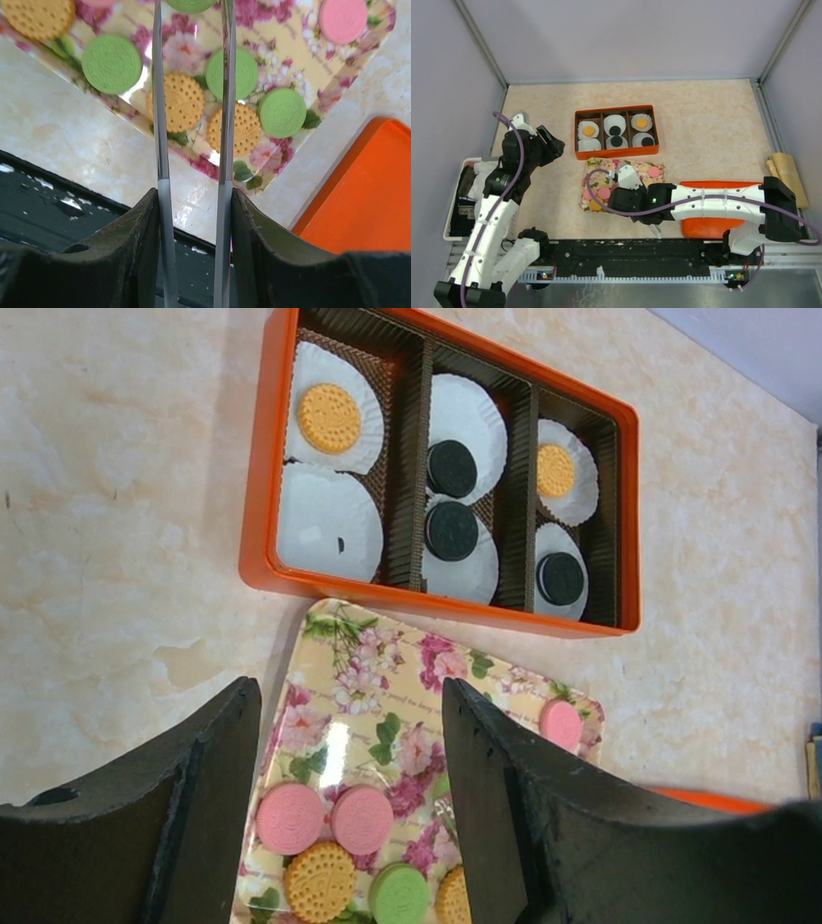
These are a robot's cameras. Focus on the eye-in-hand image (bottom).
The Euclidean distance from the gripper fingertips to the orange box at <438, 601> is 9 in.
